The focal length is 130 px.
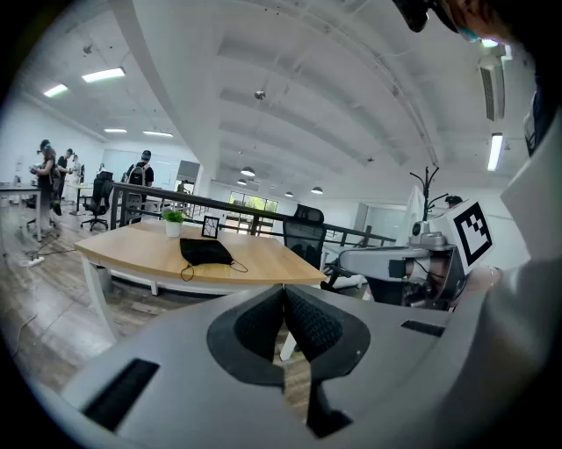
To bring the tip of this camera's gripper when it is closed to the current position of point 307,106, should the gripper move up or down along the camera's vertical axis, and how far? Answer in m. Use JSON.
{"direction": "up", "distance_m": 2.795}

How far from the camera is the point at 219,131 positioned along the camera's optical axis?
145.62 inches

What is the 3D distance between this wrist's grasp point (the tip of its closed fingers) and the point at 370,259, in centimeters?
9.3

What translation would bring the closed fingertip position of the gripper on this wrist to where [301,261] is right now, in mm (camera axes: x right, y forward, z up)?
(122, 716, -211)

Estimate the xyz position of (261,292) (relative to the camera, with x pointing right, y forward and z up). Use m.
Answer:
(-0.015, 0.090, -0.053)

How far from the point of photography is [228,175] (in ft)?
19.714

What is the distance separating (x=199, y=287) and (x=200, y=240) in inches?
15.20

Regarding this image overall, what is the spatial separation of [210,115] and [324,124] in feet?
9.632

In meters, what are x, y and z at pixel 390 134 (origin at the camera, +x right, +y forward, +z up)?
(2.787, 2.456, 2.217)

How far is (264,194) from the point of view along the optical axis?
6.424 metres

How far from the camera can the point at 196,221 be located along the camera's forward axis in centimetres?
117.0

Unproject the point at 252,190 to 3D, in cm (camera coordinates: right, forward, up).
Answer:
(-143.0, 637.1, 149.3)

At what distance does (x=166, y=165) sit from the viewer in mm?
3811

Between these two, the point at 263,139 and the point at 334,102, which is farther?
the point at 263,139

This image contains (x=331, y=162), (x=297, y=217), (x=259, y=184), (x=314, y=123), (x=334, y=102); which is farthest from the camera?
(x=259, y=184)

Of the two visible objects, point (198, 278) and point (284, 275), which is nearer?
point (198, 278)

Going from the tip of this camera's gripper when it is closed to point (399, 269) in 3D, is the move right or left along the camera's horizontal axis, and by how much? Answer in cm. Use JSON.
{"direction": "right", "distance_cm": 11.8}

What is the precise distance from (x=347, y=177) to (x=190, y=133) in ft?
18.985

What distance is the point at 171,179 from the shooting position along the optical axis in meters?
3.945

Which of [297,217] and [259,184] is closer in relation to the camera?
[297,217]

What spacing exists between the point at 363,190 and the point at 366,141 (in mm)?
2212

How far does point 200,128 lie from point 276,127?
2.124 m

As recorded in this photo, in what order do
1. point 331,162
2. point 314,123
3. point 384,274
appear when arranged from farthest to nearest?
point 331,162 → point 314,123 → point 384,274

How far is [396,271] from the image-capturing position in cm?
11.1

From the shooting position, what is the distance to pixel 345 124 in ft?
9.080

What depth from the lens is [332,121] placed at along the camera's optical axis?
2.820 metres

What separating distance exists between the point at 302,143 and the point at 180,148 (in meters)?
4.562
